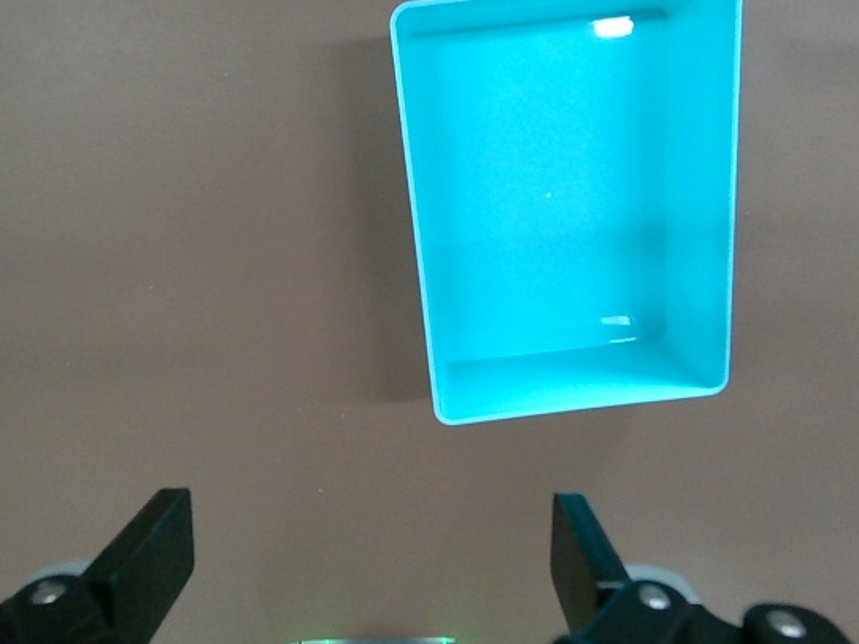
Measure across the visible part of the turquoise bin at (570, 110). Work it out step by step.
Physical span: about 25.8 cm
Edge pixels: (413, 214), (733, 178)
Span in pixels = sqrt((733 - 413)^2 + (214 - 178)^2) = 322 px
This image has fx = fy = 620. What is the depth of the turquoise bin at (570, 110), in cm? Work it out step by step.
Depth = focal length * physical span / span in pixels = 620 * 25.8 / 322 = 49.7 cm
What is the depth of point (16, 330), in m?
0.57
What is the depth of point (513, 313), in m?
0.58
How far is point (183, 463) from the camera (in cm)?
61.5
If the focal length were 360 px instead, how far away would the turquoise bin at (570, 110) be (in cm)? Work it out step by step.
Depth = focal length * physical span / span in pixels = 360 * 25.8 / 322 = 28.8 cm
